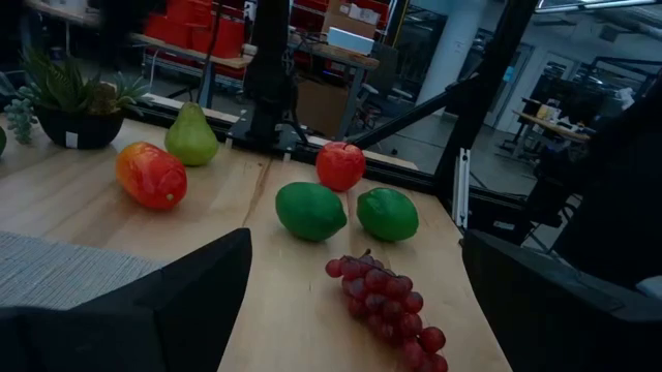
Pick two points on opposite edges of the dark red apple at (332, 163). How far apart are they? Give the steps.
Real size ≈ 8.0 cm
Edges: (316, 158), (362, 174)
Size in pixels = √((362 − 316)² + (174 − 158)²) = 49 px
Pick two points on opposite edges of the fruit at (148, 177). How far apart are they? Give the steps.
Real size ≈ 6.1 cm
Edges: (132, 195), (170, 154)
Size in pixels = √((170 − 132)² + (195 − 154)²) = 56 px
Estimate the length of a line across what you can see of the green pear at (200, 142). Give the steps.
Real size ≈ 7.0 cm
Edges: (176, 121), (214, 154)
Size in pixels = √((214 − 176)² + (154 − 121)²) = 50 px
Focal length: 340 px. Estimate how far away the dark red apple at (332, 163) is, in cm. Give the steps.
Distance from the camera = focal length × real size / size in pixels = 340 × 8.0 / 49 = 55.5 cm
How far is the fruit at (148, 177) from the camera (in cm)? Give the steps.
Distance from the camera = focal length × real size / size in pixels = 340 × 6.1 / 56 = 37.0 cm
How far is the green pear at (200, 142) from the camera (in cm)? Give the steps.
Distance from the camera = focal length × real size / size in pixels = 340 × 7.0 / 50 = 47.6 cm
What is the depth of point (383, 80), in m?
3.196
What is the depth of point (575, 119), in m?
4.742
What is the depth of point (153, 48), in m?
1.948
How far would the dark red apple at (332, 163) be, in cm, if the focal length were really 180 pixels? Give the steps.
Distance from the camera = focal length × real size / size in pixels = 180 × 8.0 / 49 = 29.4 cm
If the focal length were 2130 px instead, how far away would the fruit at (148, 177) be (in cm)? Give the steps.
Distance from the camera = focal length × real size / size in pixels = 2130 × 6.1 / 56 = 232.0 cm
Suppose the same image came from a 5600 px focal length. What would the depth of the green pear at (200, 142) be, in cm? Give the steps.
Distance from the camera = focal length × real size / size in pixels = 5600 × 7.0 / 50 = 784.0 cm
